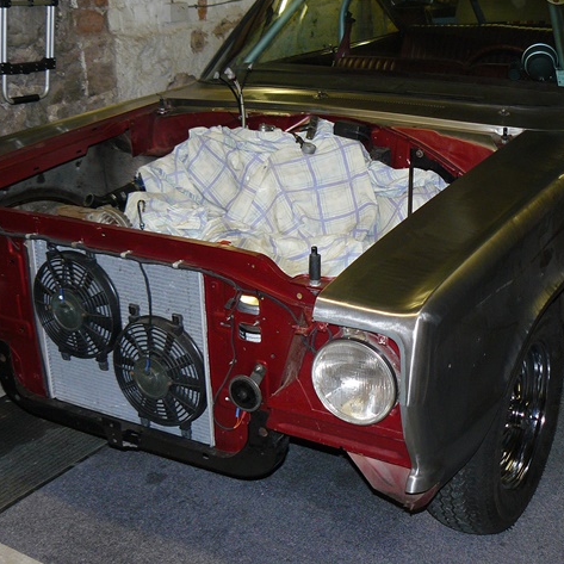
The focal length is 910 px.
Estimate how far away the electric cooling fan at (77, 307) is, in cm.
226.1
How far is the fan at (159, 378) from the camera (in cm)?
218.3
